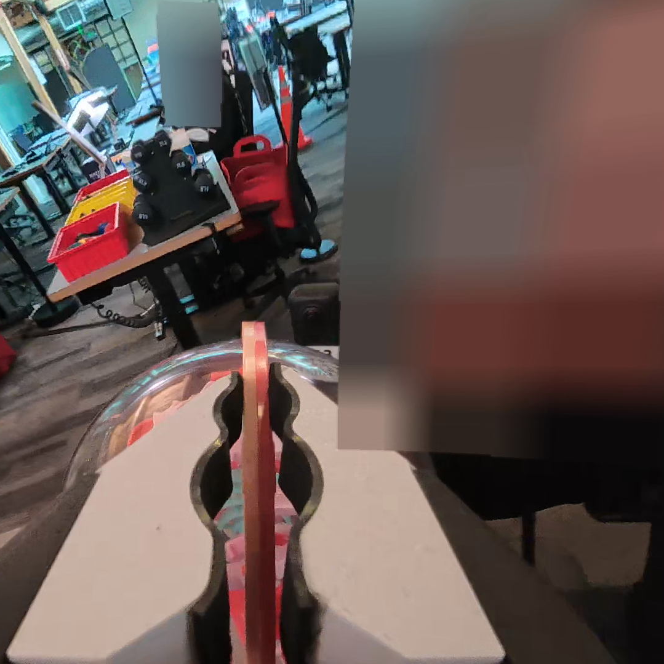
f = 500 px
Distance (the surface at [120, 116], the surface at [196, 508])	502.6 cm
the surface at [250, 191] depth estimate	216.4 cm
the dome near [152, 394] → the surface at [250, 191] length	208.3 cm
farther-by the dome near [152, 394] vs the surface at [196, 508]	10.6 cm
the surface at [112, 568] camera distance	6.5 cm
